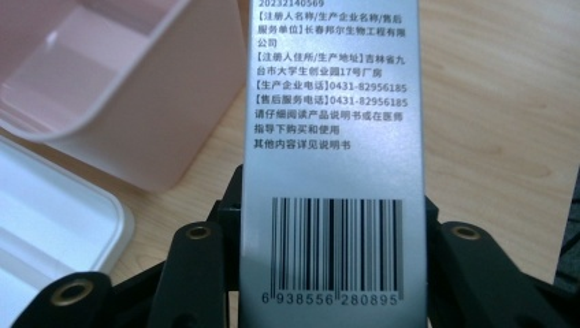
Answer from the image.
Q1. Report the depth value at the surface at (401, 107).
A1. around 7.4 cm

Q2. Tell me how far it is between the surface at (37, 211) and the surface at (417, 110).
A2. around 30.1 cm

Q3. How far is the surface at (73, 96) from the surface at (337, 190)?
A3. around 30.8 cm

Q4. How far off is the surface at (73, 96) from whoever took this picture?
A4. around 27.9 cm

